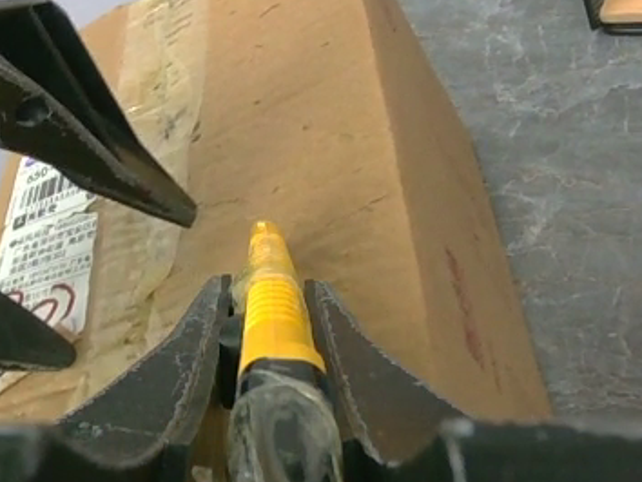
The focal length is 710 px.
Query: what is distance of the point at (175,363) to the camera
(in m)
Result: Around 0.099 metres.
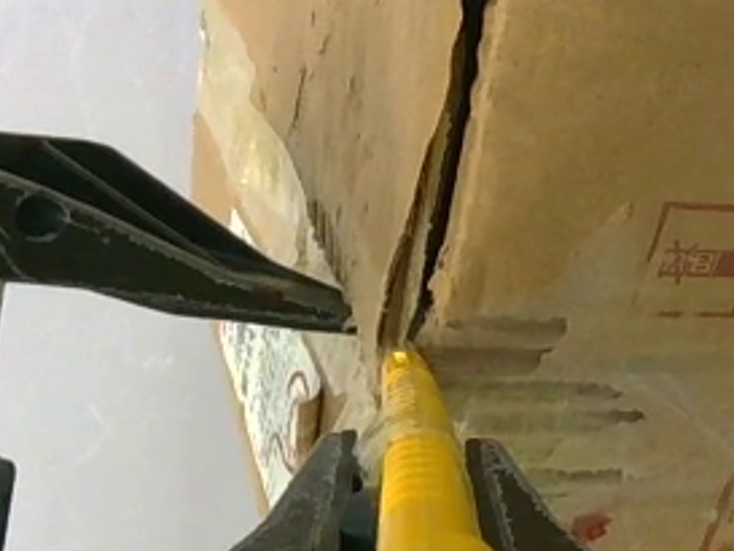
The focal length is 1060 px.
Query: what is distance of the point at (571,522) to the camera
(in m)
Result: Around 0.203 metres.
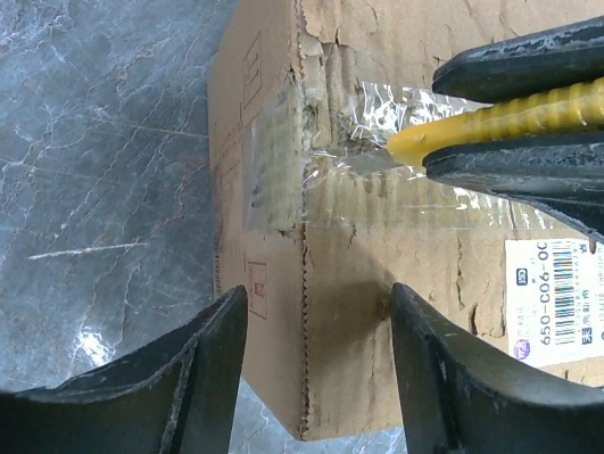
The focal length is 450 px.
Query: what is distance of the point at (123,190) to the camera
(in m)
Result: Around 0.298 metres.
